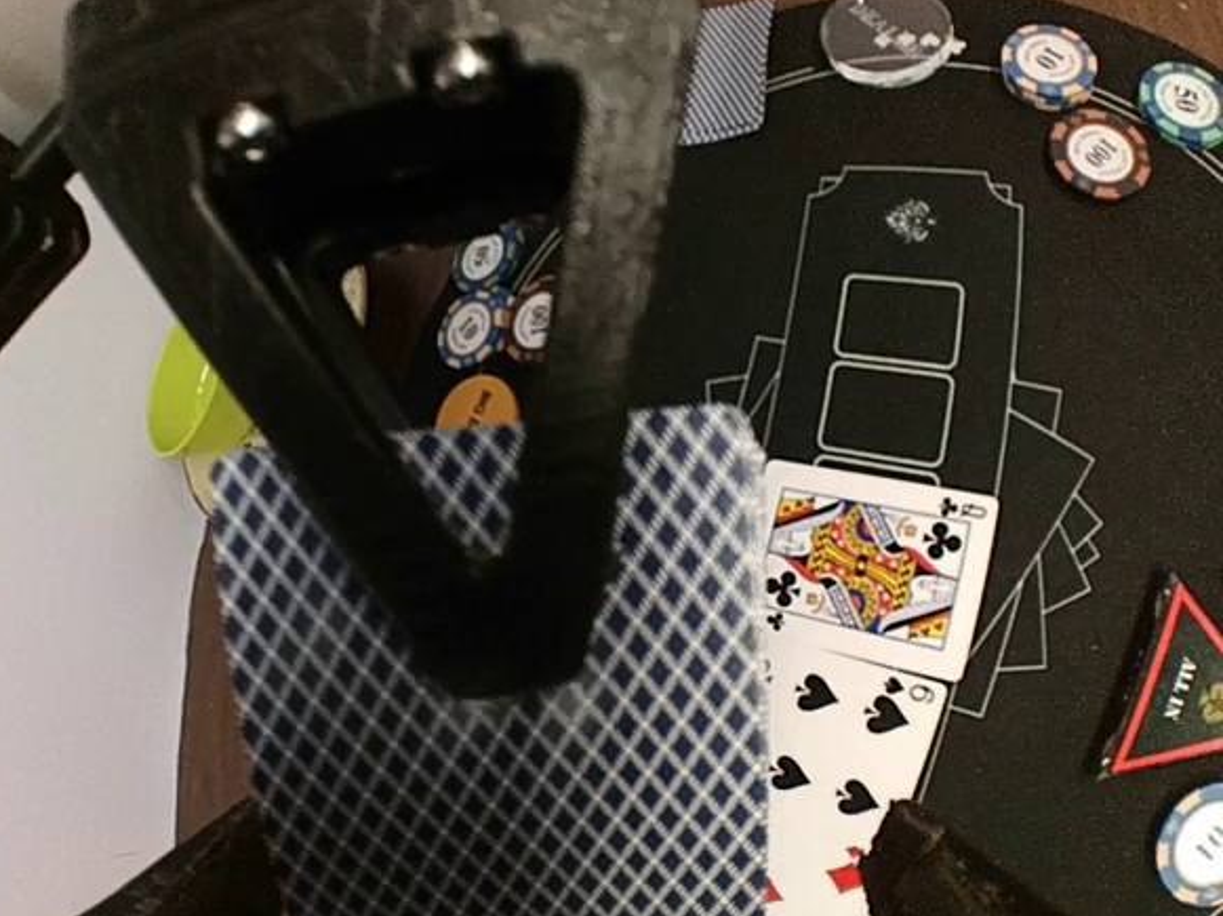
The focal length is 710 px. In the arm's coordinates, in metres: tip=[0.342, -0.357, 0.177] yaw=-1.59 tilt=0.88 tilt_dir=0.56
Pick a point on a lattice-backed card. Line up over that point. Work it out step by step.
Lattice-backed card: at (510, 761)
Where the gripper would land: (576, 851)
Gap right in the picture ≈ 0.007 m (measured in the arm's xy plane; from this camera angle, the point appears left of the landing spot)
Gap up in the picture ≈ 0.016 m
Picture right, in the arm's axes = (cos(yaw), sin(yaw)) = (cos(-1.59), sin(-1.59)) = (-0.019, -1.000)
Picture up, in the arm's axes = (-sin(yaw), cos(yaw)) = (1.000, -0.019)
Move = gap right × picture right + gap up × picture up = 0.007 × (-0.019, -1.000) + 0.016 × (1.000, -0.019) = (0.016, -0.007) m
Target = tip + move = (0.342, -0.357) + (0.016, -0.007) = (0.358, -0.364) m
Length of the move = √(0.016² + (-0.007)²) = 0.017 m
Lined up before moving (within 0.02 m)? 0.017 < 0.02, so yes
